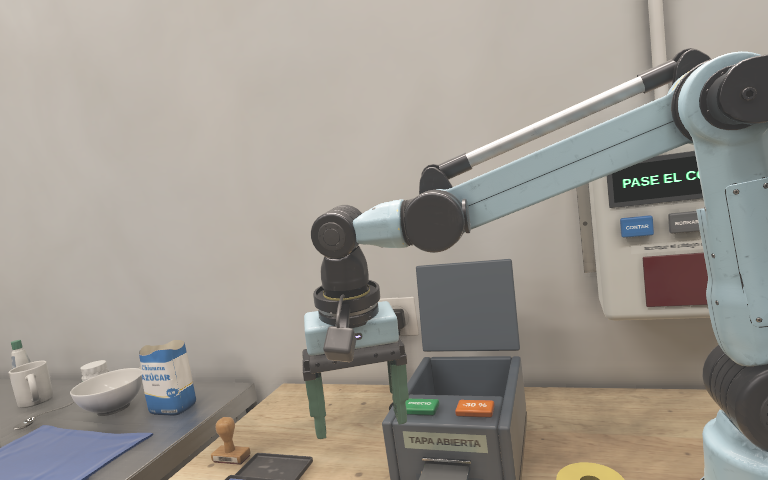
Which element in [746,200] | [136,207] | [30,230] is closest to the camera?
[746,200]

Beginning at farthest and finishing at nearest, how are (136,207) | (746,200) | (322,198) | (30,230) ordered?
(30,230)
(136,207)
(322,198)
(746,200)

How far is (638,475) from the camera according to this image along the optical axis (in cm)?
63.5

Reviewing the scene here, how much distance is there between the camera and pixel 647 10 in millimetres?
770

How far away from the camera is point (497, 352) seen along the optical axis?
0.944 metres

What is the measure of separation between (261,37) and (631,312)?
34.73 inches

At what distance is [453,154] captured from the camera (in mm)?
910

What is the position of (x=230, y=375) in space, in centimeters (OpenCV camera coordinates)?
(-38.0, 33.6, 117.7)

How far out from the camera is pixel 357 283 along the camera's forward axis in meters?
0.477

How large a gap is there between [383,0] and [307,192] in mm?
408

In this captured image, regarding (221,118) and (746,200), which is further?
(221,118)

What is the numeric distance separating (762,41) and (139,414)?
1.365 m

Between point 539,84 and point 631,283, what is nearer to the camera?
point 631,283

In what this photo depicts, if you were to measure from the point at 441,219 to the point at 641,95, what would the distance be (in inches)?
22.43

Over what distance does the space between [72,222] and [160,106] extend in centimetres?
43.6

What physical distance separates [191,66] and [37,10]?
48.9 centimetres

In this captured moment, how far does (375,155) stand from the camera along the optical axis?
0.961 m

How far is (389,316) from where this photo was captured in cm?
49.1

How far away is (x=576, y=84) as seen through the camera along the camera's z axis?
82.1 cm

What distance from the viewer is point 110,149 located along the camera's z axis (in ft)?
3.893

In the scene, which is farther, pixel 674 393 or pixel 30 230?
pixel 30 230

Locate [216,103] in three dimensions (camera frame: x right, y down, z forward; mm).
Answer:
(-375, -306, 1064)

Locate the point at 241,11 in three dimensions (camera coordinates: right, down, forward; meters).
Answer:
(-0.302, -0.485, 1.008)
